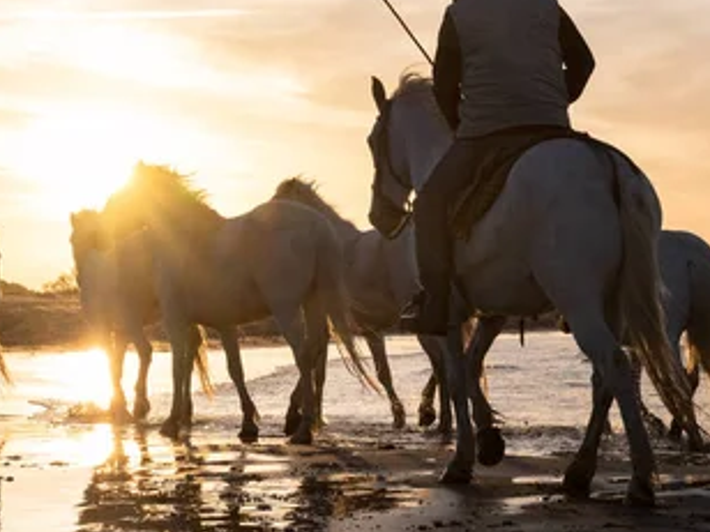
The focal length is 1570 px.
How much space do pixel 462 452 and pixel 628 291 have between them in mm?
1985

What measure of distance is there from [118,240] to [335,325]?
3316 millimetres

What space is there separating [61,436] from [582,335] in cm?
795

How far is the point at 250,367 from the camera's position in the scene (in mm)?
33064

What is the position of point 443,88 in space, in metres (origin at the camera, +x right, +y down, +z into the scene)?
(0.55, -1.11, 9.73)

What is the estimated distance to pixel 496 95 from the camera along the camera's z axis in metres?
9.48

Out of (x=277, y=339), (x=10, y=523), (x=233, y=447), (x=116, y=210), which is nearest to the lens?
(x=10, y=523)

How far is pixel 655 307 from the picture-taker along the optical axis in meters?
8.87

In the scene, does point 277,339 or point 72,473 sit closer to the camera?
point 72,473

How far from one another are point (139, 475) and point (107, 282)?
7.94m

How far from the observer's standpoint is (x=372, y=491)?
10012mm

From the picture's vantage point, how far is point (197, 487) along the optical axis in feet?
34.0

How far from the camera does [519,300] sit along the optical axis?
950cm

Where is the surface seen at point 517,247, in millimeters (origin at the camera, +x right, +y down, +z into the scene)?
(955, -108, 9165)

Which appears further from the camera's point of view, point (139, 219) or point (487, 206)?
point (139, 219)

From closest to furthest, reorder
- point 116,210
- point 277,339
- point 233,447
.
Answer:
1. point 233,447
2. point 116,210
3. point 277,339

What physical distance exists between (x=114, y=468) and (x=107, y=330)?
7.44m

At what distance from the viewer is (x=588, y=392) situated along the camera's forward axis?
68.8 feet

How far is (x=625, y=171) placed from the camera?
29.1ft

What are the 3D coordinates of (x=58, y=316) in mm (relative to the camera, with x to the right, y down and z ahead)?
(-10327, 1763, 55367)

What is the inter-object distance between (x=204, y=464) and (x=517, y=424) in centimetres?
478

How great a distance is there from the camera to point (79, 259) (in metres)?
22.8

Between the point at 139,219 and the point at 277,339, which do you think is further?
the point at 277,339
